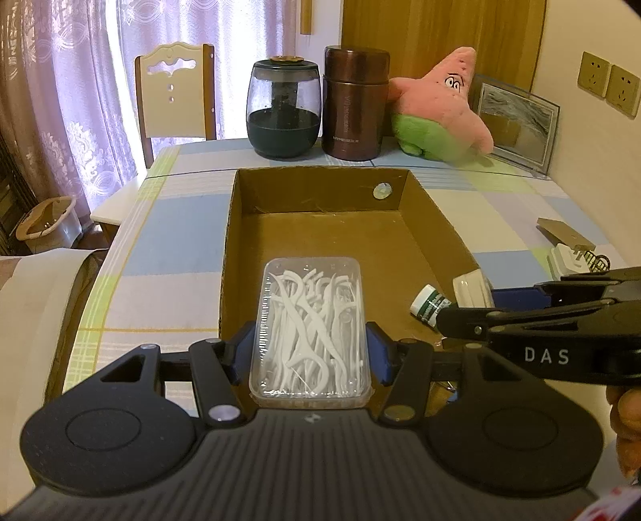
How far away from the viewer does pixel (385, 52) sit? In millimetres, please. Approximately 391 millimetres
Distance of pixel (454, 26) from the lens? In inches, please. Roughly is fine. Approximately 16 inches
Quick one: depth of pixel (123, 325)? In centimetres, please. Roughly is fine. Approximately 24 centimetres
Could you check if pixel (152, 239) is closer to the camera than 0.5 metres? Yes
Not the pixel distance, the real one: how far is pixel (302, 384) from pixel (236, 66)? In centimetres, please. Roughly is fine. Approximately 138 centimetres
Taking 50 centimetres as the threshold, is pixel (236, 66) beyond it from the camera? Yes
